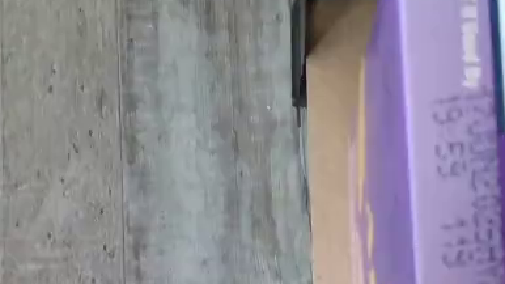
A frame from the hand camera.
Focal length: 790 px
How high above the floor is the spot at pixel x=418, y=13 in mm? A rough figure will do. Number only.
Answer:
274
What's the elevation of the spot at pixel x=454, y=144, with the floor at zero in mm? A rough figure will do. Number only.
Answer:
274
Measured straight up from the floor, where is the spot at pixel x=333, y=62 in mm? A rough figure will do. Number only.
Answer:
74
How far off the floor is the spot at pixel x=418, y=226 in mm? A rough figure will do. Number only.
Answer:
273
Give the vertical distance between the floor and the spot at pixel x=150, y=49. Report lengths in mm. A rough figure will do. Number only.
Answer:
0
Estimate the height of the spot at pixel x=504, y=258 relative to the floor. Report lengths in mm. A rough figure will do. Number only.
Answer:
274
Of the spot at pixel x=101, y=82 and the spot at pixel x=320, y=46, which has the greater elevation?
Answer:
spot at pixel x=320, y=46
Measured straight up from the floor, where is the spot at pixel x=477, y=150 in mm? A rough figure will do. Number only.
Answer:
274
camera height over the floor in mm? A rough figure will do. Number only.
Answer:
383
